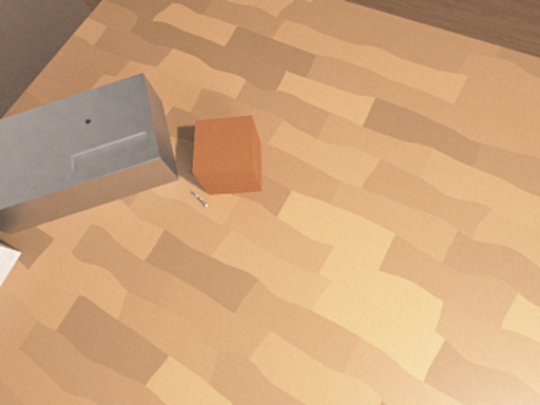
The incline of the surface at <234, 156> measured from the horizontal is 0°.
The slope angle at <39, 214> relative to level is 90°.
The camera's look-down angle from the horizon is 68°.
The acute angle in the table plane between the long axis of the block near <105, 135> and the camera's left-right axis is 16°.
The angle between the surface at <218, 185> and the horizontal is 90°.
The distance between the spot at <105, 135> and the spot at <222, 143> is 13.6 centimetres.
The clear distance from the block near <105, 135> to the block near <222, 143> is 3.8 centimetres.
